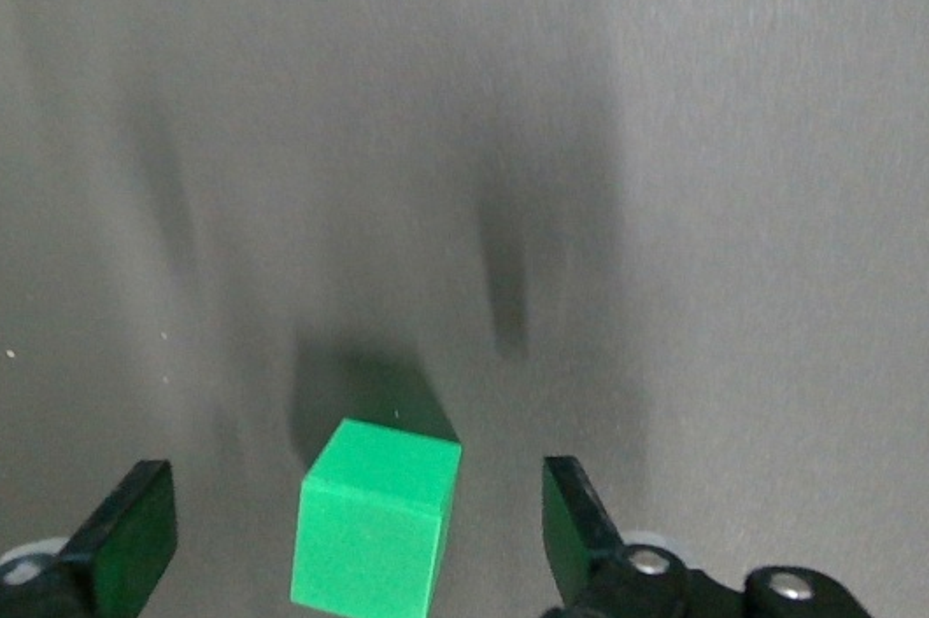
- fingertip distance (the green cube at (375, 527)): 0.3 in
